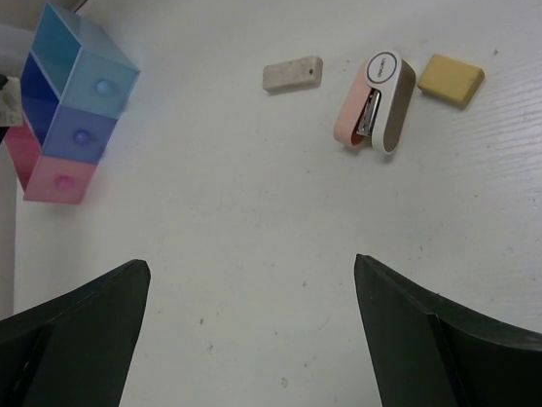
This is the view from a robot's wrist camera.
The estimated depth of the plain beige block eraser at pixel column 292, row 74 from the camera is 31.8cm.
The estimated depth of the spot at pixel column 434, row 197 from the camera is 25.0cm.
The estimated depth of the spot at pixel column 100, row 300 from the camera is 10.4cm.
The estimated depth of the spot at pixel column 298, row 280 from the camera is 30.9cm.
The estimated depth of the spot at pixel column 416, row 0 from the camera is 27.0cm.
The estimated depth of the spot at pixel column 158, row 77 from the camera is 46.0cm.
